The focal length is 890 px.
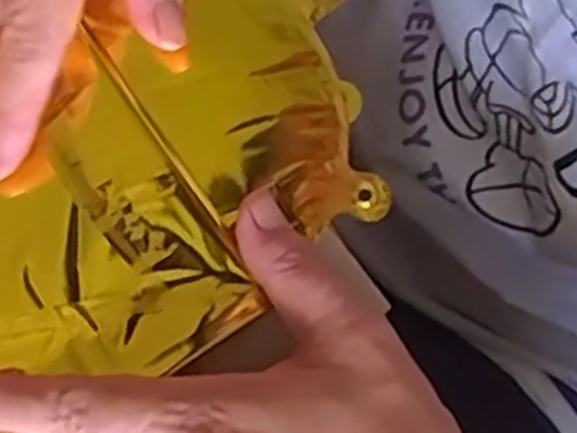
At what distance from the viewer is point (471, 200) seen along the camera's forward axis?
35.7 cm

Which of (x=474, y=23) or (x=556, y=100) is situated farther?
(x=474, y=23)

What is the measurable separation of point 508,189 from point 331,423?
0.14m

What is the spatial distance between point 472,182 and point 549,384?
0.12 meters

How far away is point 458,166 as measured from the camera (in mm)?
359

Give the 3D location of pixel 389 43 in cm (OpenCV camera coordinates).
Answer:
(4.3, -7.4, 38.1)

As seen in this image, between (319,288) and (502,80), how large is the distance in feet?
0.40

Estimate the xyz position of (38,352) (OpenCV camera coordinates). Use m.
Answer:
(-0.076, 0.041, 0.267)

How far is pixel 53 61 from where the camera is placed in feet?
0.83

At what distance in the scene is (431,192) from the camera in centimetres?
36.5

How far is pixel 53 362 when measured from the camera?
0.27m

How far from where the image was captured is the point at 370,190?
0.29 metres

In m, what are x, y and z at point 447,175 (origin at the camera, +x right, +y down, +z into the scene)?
(0.063, -0.017, 0.360)

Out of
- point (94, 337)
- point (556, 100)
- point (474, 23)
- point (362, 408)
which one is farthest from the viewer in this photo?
point (474, 23)

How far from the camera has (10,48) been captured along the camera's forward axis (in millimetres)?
249

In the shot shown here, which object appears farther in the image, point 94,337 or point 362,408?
point 94,337

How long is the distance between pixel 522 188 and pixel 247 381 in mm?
148

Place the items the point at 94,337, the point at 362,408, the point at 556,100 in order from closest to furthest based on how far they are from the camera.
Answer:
the point at 362,408 < the point at 94,337 < the point at 556,100

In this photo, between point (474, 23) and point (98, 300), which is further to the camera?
point (474, 23)

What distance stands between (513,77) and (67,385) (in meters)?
0.19

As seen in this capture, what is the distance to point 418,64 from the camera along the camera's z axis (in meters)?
0.37

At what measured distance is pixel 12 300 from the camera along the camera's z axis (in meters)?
0.27

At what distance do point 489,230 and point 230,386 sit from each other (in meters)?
0.15
